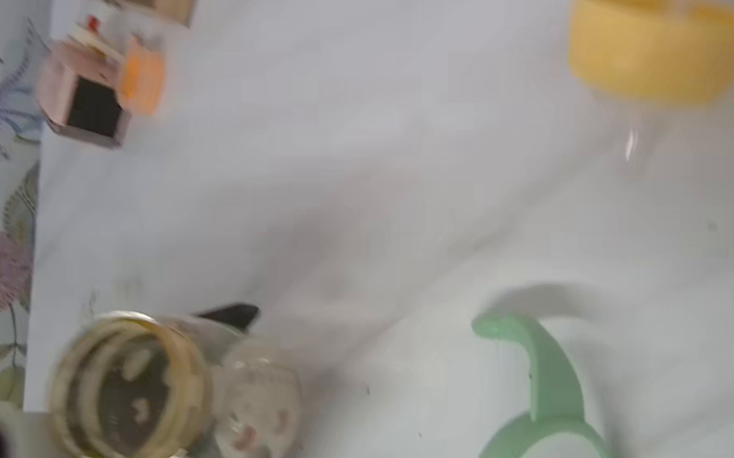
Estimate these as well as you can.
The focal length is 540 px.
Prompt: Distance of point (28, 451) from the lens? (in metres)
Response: 0.220 metres.

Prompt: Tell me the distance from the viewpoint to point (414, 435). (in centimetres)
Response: 27.9 centimetres.

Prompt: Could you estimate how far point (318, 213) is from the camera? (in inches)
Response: 14.4 inches.

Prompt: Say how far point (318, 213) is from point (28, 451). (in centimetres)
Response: 19.9 centimetres.

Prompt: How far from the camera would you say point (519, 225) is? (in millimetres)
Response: 256 millimetres.

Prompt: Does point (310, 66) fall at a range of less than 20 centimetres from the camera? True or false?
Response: False.

